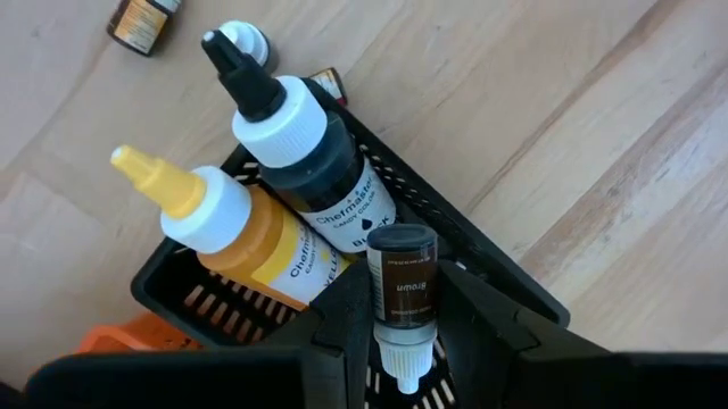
Let me know the depth of the spot at column 678, row 220. No need to be exact.
Roughly 0.20 m from the viewpoint.

Estimate how far from the lens the small brown-labelled bottle located at column 403, row 283 is. No need to be exact.
Maybe 0.09 m.

please estimate depth for the spot at column 350, row 191
No need to be exact.
Depth: 0.12 m.

